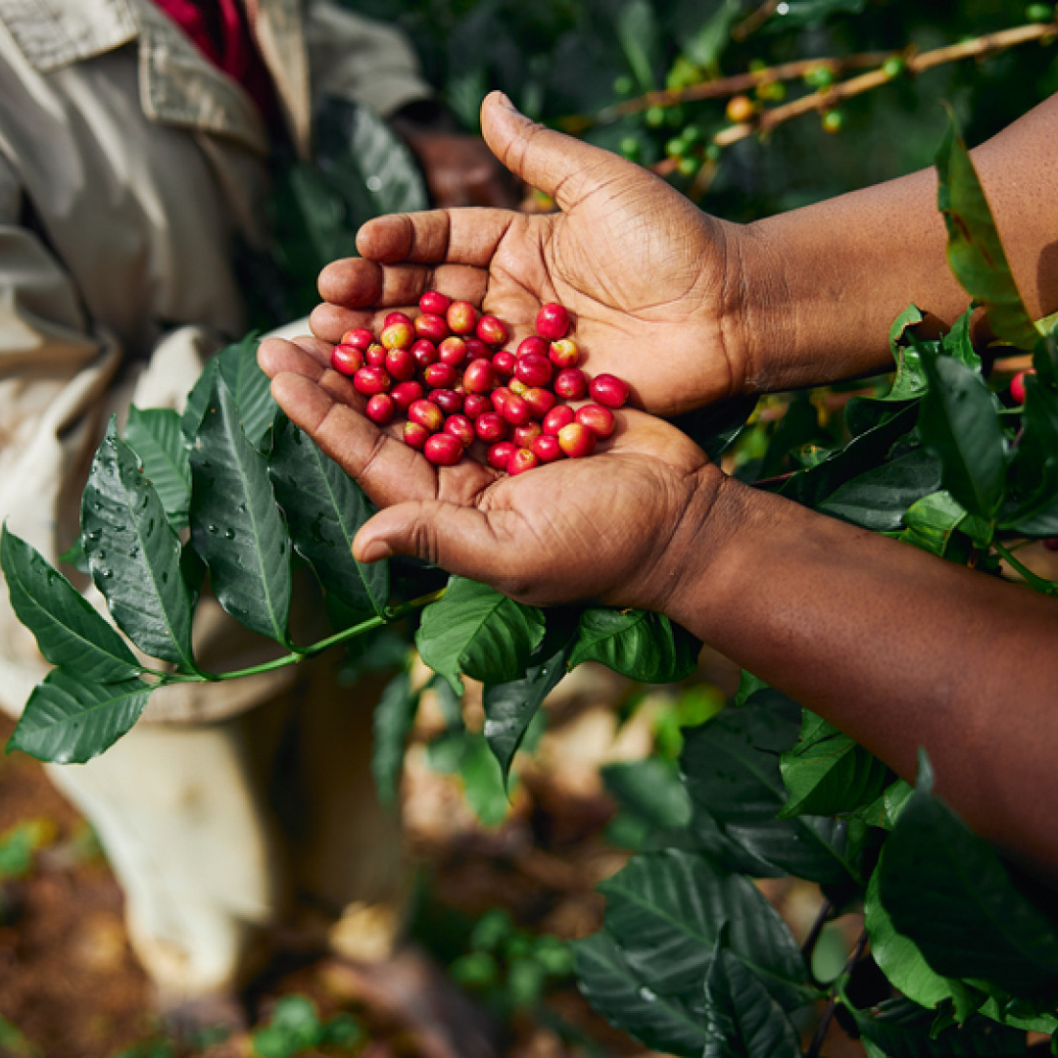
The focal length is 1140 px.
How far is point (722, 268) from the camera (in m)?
0.476
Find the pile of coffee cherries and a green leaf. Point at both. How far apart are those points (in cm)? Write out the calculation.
Pile of coffee cherries: pixel (481, 384), depth: about 50.5 cm
Green leaf: pixel (240, 524), depth: about 39.8 cm
Offset across the image: about 11.1 cm
Depth offset = 50.5 - 39.8 = 10.7 cm
Straight-line distance = sqrt(offset across the image^2 + depth offset^2) = sqrt(11.1^2 + 10.7^2) = 15.4 cm
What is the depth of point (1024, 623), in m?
0.346
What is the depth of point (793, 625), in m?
0.369
